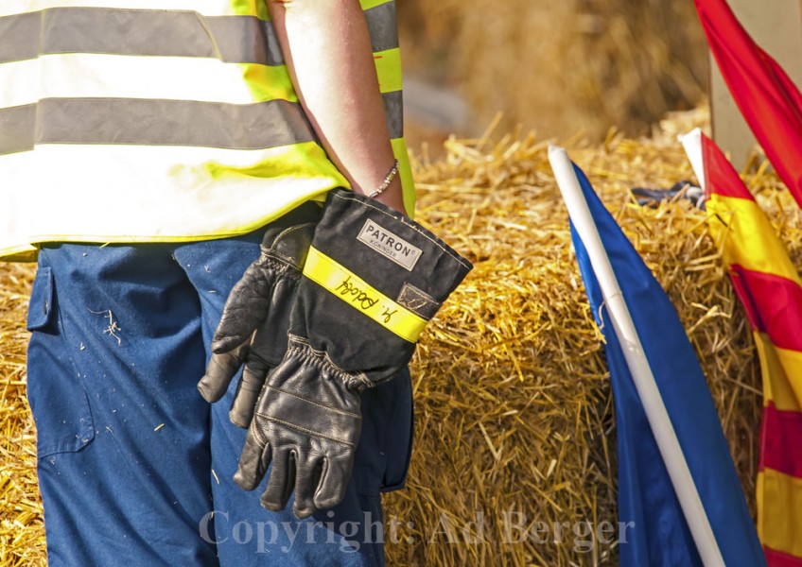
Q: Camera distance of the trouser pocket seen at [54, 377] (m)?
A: 1.722 m
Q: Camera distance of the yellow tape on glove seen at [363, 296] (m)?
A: 1.625 m
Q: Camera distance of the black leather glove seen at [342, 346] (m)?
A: 1.621 m
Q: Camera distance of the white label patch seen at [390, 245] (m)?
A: 1.622 m
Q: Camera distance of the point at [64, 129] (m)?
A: 1.627 m
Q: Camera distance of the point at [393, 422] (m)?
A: 1.709 m
